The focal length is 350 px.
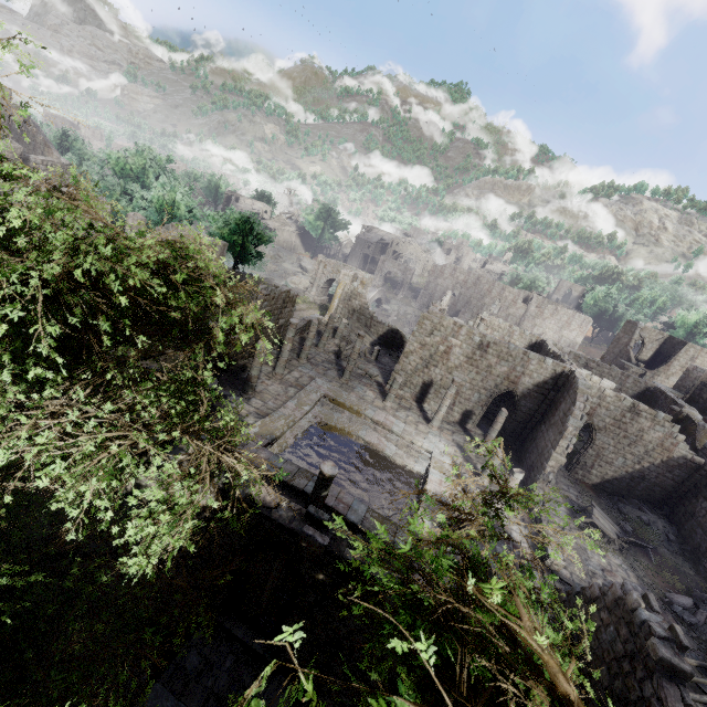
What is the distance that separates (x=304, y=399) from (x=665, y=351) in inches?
1718

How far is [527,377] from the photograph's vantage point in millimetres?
24141

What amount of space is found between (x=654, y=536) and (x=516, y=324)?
51860 millimetres

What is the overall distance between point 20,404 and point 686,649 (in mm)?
15738

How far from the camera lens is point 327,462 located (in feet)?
35.9

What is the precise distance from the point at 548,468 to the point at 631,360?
27.5m

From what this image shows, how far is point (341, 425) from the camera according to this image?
20953mm

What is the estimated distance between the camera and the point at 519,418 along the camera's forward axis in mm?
24922

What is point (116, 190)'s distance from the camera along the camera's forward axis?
43.0m

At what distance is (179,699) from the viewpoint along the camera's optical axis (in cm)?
820

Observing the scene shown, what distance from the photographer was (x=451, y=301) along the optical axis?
72.2 m

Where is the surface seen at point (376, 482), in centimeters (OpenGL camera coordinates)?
(112, -637, -1748)

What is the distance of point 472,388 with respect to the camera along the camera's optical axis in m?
25.5

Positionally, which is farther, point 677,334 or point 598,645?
point 677,334

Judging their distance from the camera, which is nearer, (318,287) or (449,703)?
(449,703)

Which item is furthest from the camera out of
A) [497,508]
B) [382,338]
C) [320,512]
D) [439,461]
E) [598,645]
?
[382,338]

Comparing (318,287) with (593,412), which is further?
(318,287)

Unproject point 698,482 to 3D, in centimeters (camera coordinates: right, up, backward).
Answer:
(2144, -799, -2195)

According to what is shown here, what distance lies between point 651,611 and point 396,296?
66971 millimetres

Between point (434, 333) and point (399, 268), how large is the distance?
2036 inches

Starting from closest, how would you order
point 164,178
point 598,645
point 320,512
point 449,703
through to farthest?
1. point 449,703
2. point 320,512
3. point 598,645
4. point 164,178

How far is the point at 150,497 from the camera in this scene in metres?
4.21

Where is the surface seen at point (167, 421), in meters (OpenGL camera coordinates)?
(-2.75, -1.00, -5.22)
